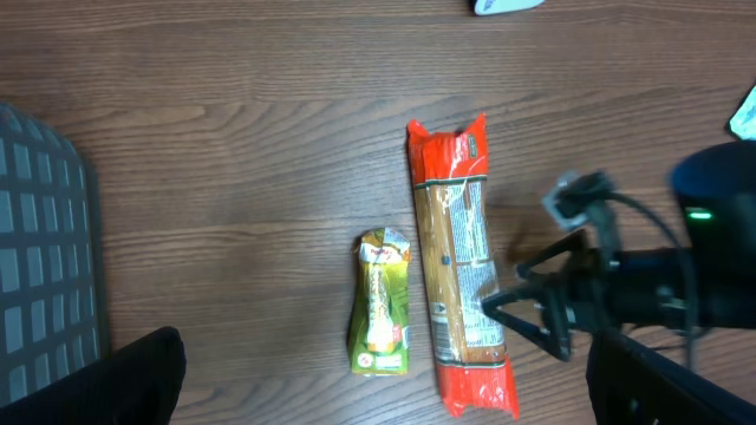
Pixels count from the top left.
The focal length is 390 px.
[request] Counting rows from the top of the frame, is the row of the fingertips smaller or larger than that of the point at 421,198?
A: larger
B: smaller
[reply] A
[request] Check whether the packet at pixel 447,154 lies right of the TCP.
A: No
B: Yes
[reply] B
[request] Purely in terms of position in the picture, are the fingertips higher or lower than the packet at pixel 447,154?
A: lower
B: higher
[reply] A
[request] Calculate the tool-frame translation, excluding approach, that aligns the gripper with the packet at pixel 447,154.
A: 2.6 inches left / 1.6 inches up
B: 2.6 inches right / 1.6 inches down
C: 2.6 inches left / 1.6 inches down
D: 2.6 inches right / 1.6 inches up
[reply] B
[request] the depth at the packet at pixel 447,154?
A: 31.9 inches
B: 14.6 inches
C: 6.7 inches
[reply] B
